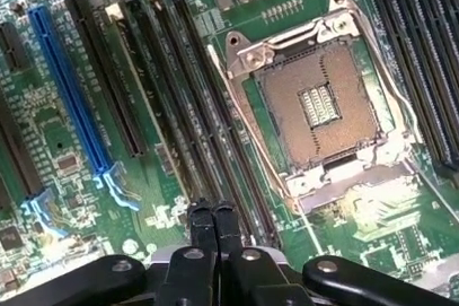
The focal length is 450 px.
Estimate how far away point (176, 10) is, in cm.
22.6
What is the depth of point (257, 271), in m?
0.105
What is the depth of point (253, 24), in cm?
22.7
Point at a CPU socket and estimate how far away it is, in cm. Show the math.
Location: (326, 111)
Opposite edges: (292, 29), (354, 184)
Size in pixels = √((354 − 292)² + (184 − 29)²) = 167 px
Real size ≈ 8.4 cm
Depth = focal length × real size / size in pixels = 450 × 8.4 / 167 = 22.6 cm
